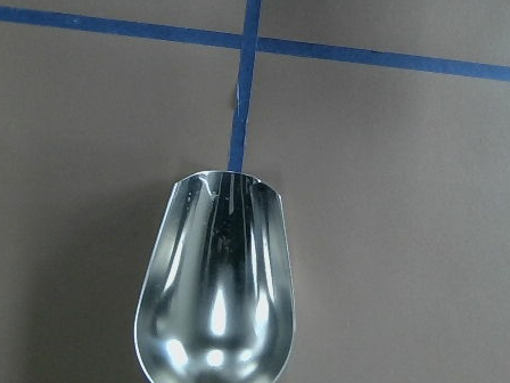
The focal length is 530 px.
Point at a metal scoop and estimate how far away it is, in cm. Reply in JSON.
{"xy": [214, 318], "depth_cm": 32.9}
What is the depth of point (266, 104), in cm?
36.2
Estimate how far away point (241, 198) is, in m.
0.347
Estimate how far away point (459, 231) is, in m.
0.367
